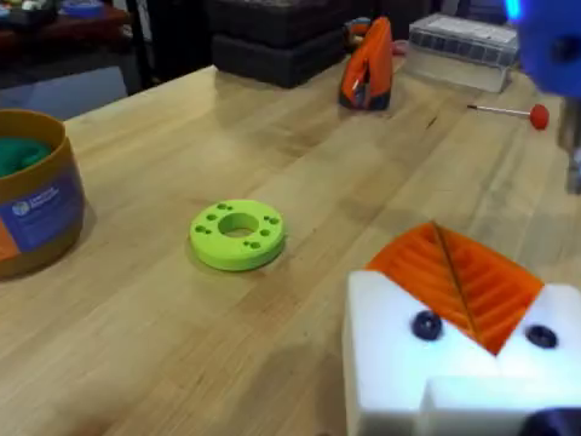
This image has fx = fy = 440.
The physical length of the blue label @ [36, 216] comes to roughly 65 mm.
